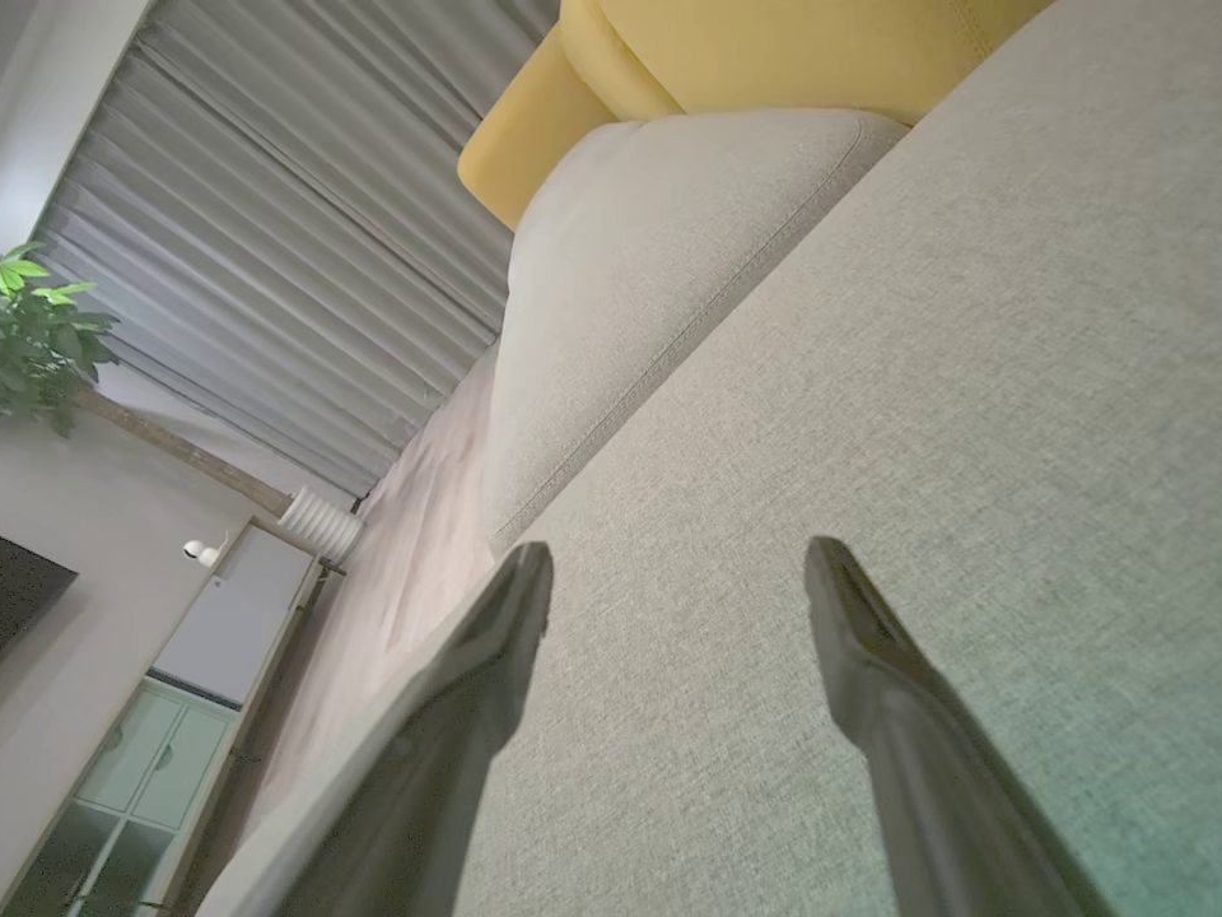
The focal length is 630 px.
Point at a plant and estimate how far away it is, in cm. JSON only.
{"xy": [9, 335], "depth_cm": 242.9}
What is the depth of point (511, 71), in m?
3.036
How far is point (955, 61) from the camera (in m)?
0.449
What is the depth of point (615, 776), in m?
0.209
